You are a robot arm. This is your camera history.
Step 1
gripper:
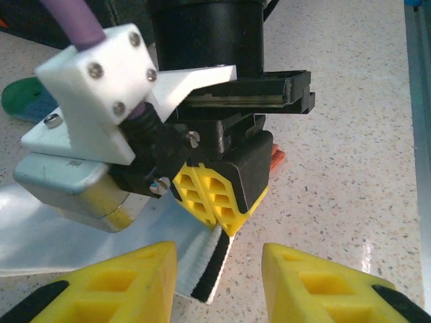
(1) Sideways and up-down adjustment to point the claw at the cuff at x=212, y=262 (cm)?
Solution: 0.4 cm to the left, then 5.6 cm down
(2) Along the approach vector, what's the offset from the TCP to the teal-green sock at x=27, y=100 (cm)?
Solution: around 23.8 cm
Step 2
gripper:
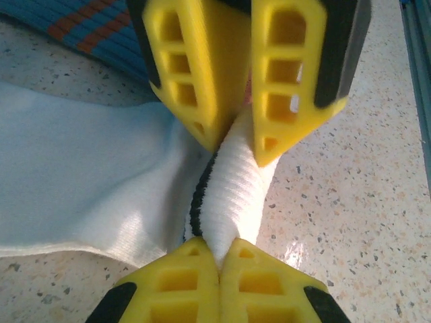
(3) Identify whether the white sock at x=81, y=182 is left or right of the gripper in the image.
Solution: left
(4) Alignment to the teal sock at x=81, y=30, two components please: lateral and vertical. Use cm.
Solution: 8.6 cm to the left, then 7.2 cm up
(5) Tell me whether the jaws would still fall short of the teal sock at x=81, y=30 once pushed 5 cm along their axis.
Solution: yes
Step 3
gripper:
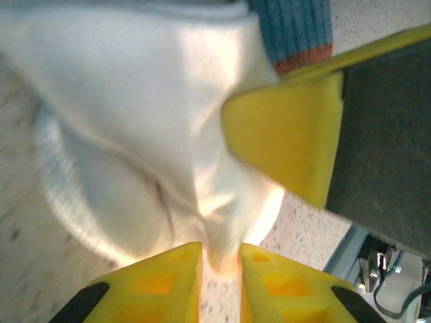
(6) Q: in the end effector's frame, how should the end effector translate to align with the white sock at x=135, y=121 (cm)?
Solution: 2.3 cm to the left, then 5.0 cm up
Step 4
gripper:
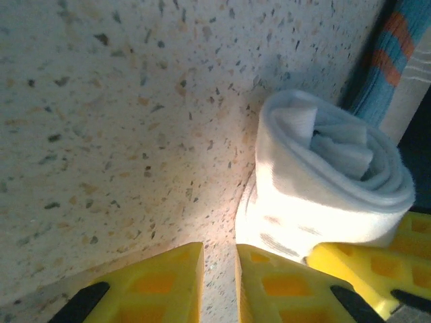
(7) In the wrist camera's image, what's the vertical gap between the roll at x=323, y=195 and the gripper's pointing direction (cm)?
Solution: 2.2 cm up
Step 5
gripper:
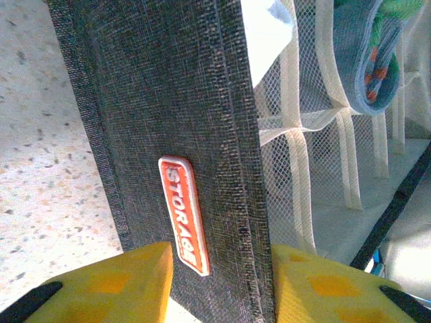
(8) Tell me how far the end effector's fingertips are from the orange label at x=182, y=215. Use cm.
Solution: around 2.0 cm
